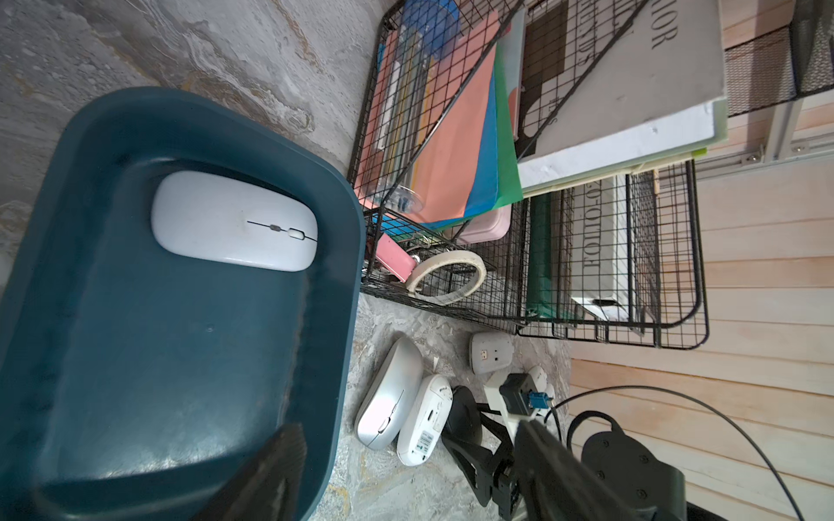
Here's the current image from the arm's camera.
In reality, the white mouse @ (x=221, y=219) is 5.5 cm wide.
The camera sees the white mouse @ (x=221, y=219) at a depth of 20.1 cm.
